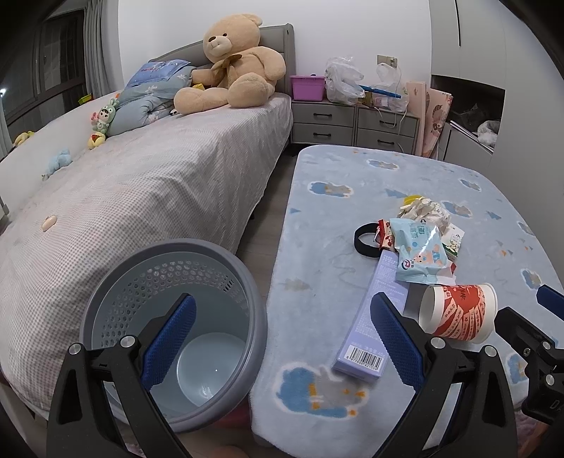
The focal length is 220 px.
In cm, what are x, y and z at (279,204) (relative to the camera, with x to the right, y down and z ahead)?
(-2.2, -18.9, 111.7)

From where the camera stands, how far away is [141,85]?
100.8 cm

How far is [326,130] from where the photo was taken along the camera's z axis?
1.387 meters

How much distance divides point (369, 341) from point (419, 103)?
165.4 cm

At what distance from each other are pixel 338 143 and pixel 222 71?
983mm

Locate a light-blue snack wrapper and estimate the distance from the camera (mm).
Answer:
[421, 251], 204 mm

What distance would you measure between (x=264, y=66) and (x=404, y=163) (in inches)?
44.96

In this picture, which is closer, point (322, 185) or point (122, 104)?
point (322, 185)

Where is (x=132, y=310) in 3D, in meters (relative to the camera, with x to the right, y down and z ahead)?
(-0.256, 0.118, 0.288)

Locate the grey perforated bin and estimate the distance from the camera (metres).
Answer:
(155, 297), 0.325 metres

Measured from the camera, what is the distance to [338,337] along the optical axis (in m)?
0.204

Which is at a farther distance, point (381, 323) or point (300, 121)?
point (300, 121)

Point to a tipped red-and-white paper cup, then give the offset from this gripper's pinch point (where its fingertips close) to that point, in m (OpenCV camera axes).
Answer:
[458,313], offset (0.172, 0.037, 0.022)

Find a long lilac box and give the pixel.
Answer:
[363, 330]

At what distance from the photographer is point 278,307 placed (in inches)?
9.19

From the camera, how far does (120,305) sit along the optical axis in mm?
266

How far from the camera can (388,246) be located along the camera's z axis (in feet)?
0.788

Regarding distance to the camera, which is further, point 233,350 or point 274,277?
point 233,350

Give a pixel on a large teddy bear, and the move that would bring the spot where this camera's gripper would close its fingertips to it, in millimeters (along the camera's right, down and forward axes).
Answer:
(233, 63), offset (-331, -1204, 920)

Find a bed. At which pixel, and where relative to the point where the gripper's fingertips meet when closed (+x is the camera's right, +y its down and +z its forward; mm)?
[141, 183], offset (-291, -153, 234)

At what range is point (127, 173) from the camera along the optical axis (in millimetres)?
399

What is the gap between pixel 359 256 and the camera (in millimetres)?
284

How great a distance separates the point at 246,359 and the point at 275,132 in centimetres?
110.4
